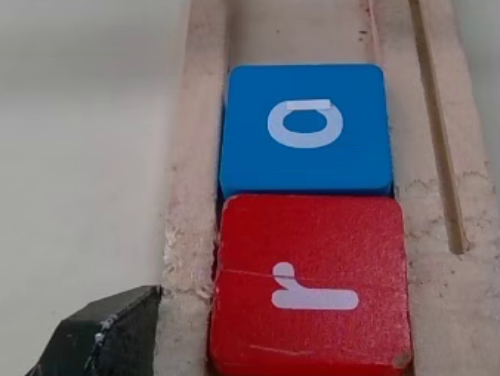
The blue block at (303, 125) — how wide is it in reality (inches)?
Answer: 1.2 inches
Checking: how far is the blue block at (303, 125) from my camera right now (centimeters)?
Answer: 10.9 centimeters
